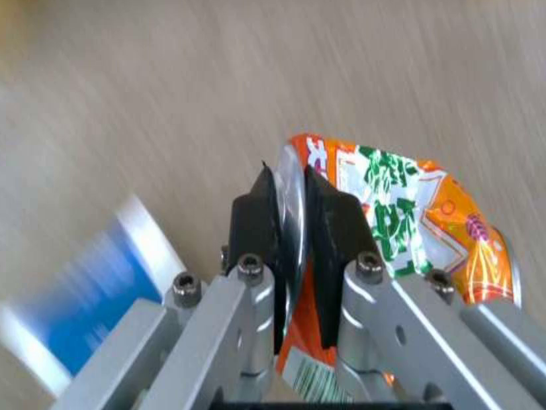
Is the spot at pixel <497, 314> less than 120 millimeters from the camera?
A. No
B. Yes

B. Yes

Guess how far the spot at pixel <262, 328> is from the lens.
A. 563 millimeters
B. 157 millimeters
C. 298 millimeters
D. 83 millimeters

D. 83 millimeters

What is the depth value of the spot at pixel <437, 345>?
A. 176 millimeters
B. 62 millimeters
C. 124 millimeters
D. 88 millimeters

B. 62 millimeters

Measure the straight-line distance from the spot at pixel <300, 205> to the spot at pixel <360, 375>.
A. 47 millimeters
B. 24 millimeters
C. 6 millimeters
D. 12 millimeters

A. 47 millimeters

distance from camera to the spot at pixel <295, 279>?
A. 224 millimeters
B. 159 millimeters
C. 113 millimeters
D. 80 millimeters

C. 113 millimeters

